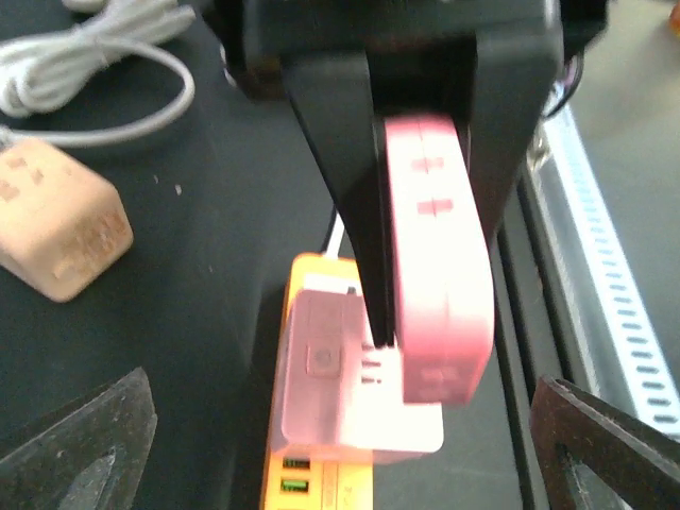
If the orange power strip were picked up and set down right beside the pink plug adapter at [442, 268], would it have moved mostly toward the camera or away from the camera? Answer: toward the camera
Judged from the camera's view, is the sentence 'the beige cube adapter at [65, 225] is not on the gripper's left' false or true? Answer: false
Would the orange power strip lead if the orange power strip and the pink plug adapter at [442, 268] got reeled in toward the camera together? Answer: no
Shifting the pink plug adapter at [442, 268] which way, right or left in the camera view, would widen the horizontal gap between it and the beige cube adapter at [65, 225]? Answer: right
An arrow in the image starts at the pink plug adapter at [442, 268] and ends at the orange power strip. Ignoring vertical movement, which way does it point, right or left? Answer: left
